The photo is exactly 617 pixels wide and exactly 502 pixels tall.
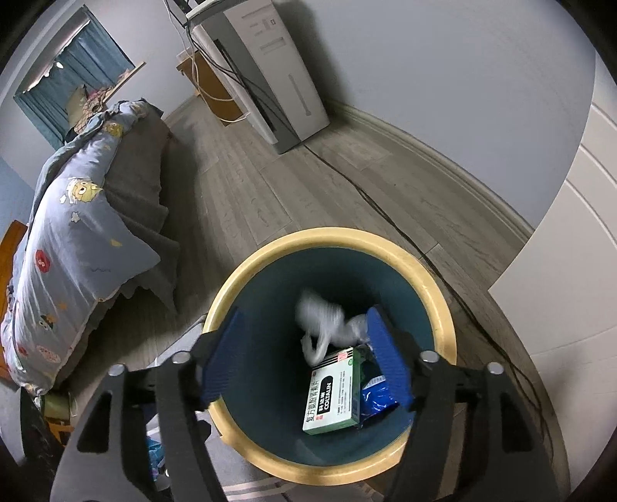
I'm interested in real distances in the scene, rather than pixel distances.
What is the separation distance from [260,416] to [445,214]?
1.744ft

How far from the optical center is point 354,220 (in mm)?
568

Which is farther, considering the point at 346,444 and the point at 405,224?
the point at 405,224

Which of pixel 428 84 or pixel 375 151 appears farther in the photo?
pixel 375 151

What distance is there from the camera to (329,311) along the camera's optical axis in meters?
0.323

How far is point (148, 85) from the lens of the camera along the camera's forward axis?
178.7 centimetres

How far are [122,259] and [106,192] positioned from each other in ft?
0.873

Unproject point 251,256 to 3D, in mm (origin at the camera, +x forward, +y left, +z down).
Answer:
(271, 63, 5)

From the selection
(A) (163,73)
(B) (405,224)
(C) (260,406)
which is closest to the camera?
(C) (260,406)

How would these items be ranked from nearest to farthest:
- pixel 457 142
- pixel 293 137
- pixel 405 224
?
pixel 457 142, pixel 405 224, pixel 293 137

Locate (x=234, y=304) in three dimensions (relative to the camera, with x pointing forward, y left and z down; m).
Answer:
(0.267, 0.084, 0.061)

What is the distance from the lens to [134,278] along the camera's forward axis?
0.573 metres

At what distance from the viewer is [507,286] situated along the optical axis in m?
0.288

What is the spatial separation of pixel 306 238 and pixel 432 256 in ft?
1.080

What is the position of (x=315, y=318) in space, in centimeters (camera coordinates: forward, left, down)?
(32.5, -1.4, 9.3)

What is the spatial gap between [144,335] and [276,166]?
0.774 m

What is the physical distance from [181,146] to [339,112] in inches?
46.99

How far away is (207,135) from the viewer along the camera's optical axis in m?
1.276

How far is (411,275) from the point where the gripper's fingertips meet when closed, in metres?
0.116

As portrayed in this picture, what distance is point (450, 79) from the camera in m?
0.279

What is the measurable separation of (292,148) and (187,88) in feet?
8.017

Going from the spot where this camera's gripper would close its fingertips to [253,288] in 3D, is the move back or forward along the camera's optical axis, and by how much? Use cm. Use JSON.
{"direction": "forward", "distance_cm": 15.0}

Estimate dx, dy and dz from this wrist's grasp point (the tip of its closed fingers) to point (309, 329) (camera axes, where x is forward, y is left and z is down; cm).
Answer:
(20.9, -0.4, 7.7)

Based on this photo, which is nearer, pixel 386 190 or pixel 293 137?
pixel 386 190

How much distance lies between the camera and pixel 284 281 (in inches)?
11.58

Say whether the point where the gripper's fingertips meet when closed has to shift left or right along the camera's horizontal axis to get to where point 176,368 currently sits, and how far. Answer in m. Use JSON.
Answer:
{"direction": "left", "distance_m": 0.046}

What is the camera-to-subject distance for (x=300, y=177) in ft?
2.353
